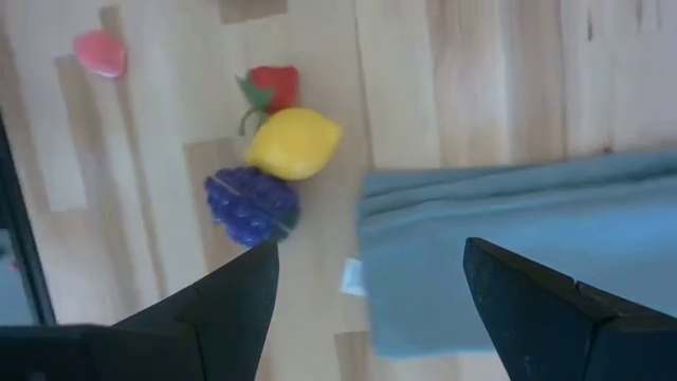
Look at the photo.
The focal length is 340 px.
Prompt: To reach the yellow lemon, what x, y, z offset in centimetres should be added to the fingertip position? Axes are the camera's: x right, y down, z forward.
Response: (-3.7, -4.6, 8.9)

